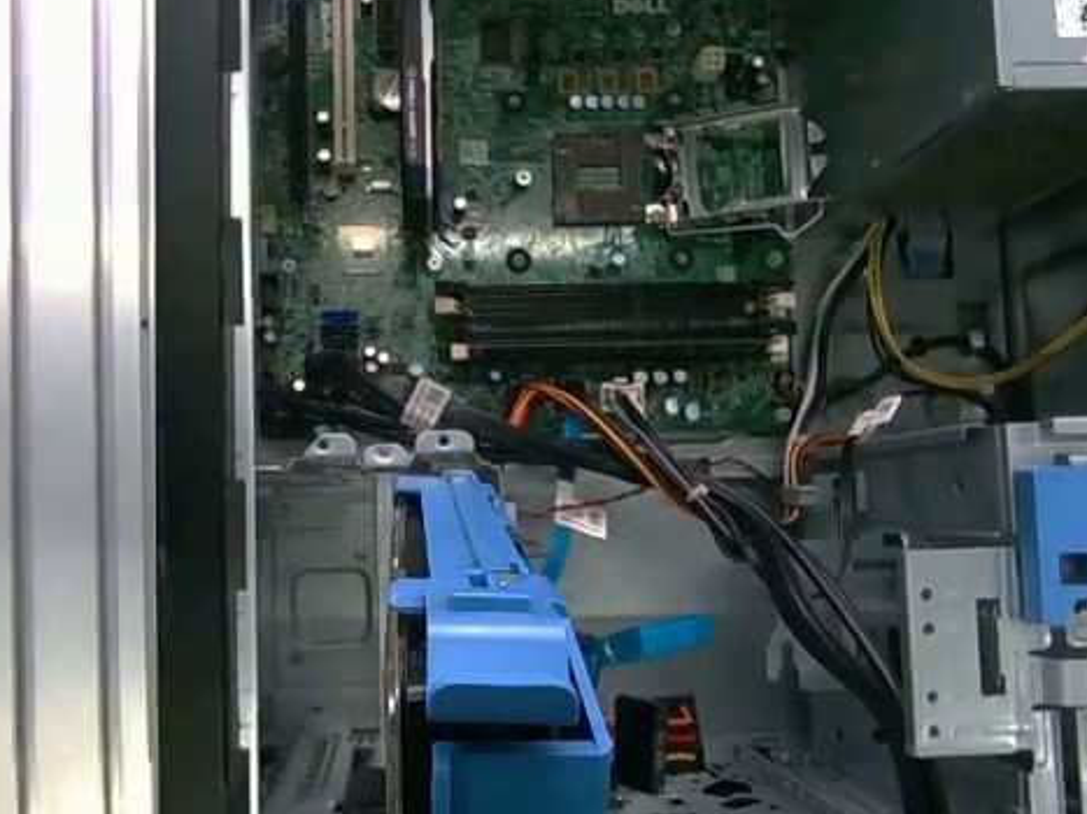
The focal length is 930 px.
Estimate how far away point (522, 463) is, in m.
0.366
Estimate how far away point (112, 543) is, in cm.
43.4
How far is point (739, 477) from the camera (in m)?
0.425
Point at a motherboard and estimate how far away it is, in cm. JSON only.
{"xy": [538, 145], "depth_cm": 42.7}
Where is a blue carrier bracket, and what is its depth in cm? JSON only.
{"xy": [496, 619], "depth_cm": 11.4}
